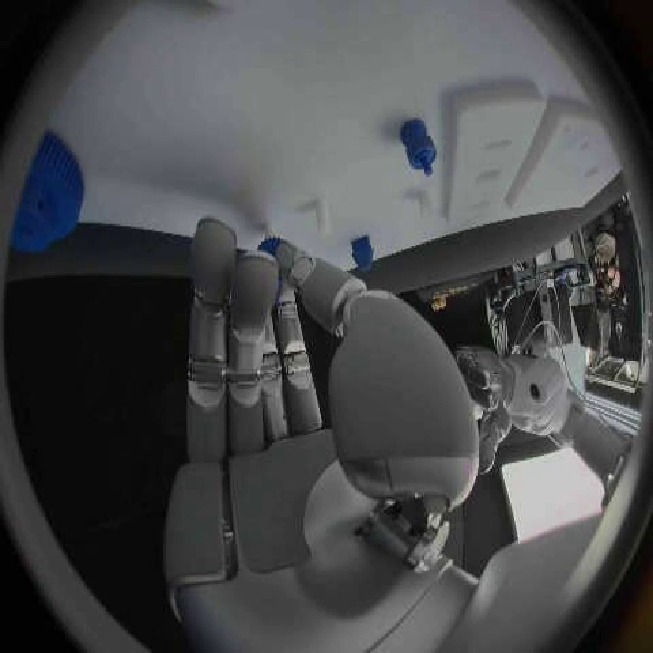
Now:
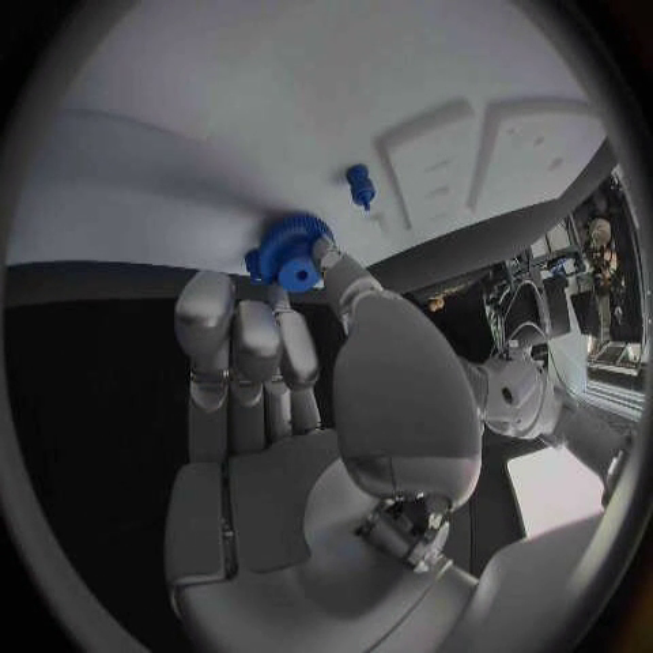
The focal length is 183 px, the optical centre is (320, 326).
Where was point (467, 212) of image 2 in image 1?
[504, 206]
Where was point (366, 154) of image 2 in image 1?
[431, 108]
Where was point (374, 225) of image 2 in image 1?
[414, 203]
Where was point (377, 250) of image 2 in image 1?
[405, 236]
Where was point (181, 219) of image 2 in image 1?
[184, 161]
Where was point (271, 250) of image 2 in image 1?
moved
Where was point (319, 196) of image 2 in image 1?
[363, 152]
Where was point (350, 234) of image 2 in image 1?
[384, 211]
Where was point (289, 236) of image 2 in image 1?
moved
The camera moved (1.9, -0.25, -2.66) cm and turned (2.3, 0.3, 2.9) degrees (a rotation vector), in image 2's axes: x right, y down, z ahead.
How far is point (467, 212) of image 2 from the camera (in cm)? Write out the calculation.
Same point in image 1: (504, 206)
Lens distortion: too large to triangulate
Depth ≈ 13.6 cm
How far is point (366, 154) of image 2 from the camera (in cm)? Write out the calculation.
Same point in image 1: (431, 108)
Lens distortion: too large to triangulate
Depth ≈ 7.9 cm
